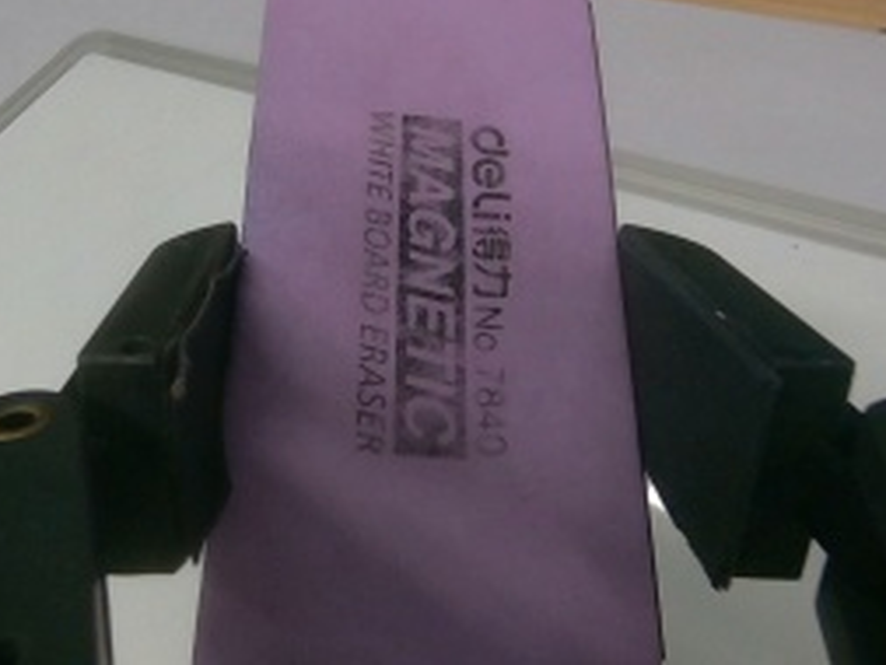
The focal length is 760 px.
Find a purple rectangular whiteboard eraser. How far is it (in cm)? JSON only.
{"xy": [428, 537], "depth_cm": 8.2}
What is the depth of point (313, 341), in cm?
9.0
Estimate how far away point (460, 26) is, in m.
0.112
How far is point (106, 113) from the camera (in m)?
0.381
